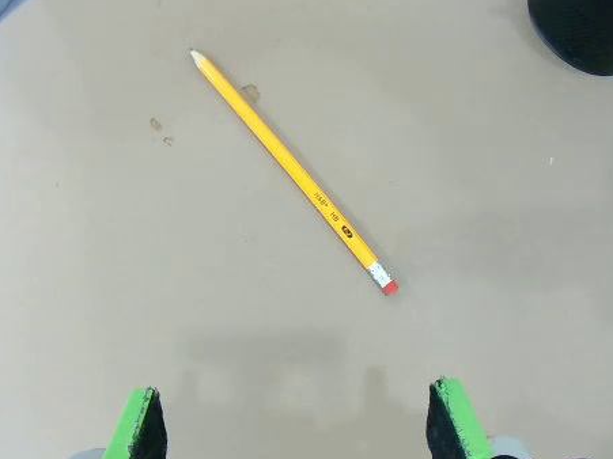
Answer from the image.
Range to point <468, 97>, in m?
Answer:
Around 0.259 m.
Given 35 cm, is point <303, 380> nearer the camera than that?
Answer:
yes
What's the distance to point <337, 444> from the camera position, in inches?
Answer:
Close to 9.1 in.
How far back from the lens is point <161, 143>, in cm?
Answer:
Roughly 26.9 cm.
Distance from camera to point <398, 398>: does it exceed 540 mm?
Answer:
no
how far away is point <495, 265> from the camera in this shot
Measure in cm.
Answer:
24.1 cm from the camera.
